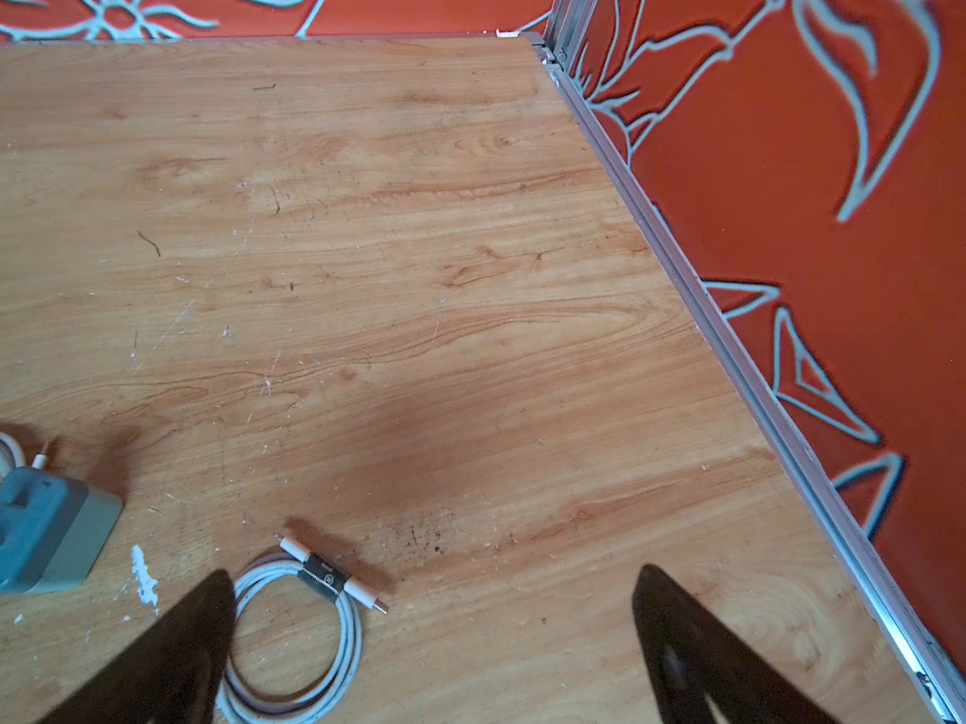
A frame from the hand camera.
Is the teal cube adapter still farther away than 30 millimeters along the line the tool tip is pointing? (yes/no) -> Yes.
What's the left-right separation from the fingertips to the teal cube adapter? -> Left: 159 millimeters.
